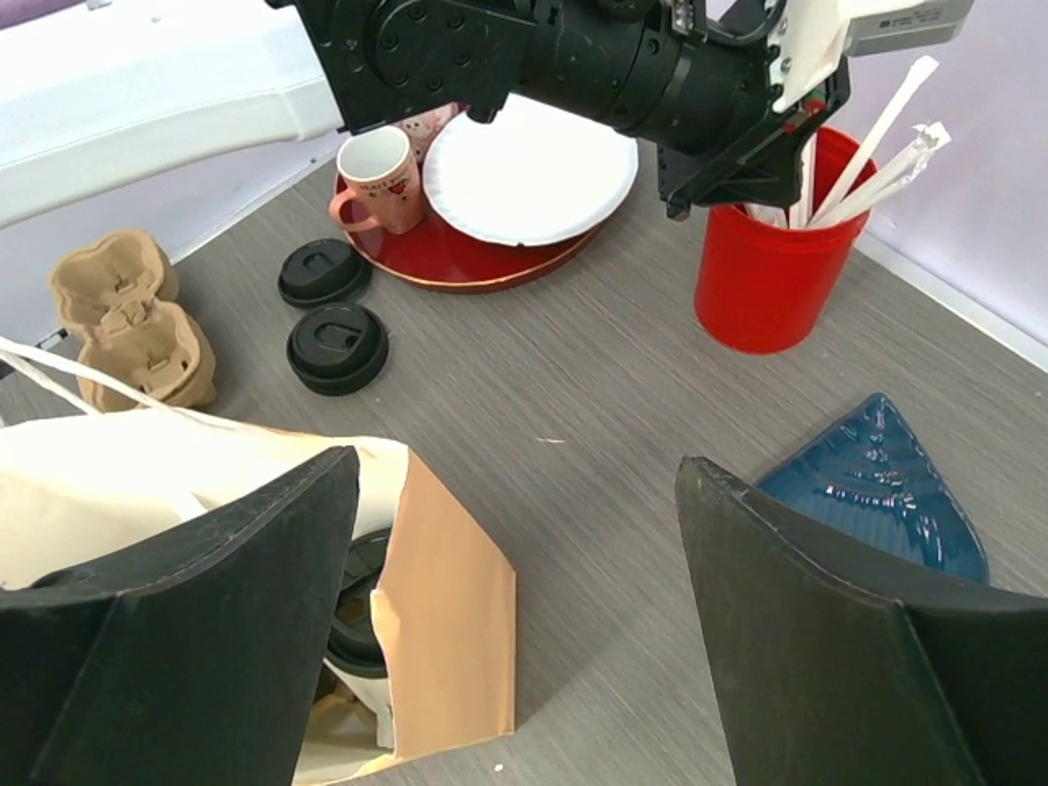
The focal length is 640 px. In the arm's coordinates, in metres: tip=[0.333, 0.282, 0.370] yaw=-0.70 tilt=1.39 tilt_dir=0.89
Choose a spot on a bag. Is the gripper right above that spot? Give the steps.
Bag: at (92, 483)
Going straight down, the gripper lands at: (577, 661)
Gap right in the image ≈ -0.218 m
Gap up in the image ≈ 0.052 m
Image right, in the arm's axes = (cos(yaw), sin(yaw)) = (cos(-0.70), sin(-0.70)) = (0.765, -0.644)
Image up, in the arm's axes = (-sin(yaw), cos(yaw)) = (0.644, 0.765)
Move = gap right × image right + gap up × image up = -0.218 × (0.765, -0.644) + 0.052 × (0.644, 0.765) = (-0.133, 0.180) m
Target = tip + move = (0.333, 0.282) + (-0.133, 0.180) = (0.200, 0.462) m
Length of the move = √((-0.133)² + 0.180²) = 0.224 m
Lined up (within 0.02 m)? 0.224 ≥ 0.02, so no
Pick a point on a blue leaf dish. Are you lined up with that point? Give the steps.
Blue leaf dish: at (868, 482)
Going straight down, the gripper lands at: (577, 661)
Gap right in the image ≈ 0.216 m
Gap up in the image ≈ 0.114 m
Image right, in the arm's axes = (cos(yaw), sin(yaw)) = (cos(-0.70), sin(-0.70)) = (0.765, -0.644)
Image up, in the arm's axes = (-sin(yaw), cos(yaw)) = (0.644, 0.765)
Move = gap right × image right + gap up × image up = 0.216 × (0.765, -0.644) + 0.114 × (0.644, 0.765) = (0.239, -0.052) m
Target = tip + move = (0.333, 0.282) + (0.239, -0.052) = (0.572, 0.230) m
Length of the move = √(0.239² + (-0.052)²) = 0.245 m
Lined up (within 0.02 m)? 0.245 ≥ 0.02, so no
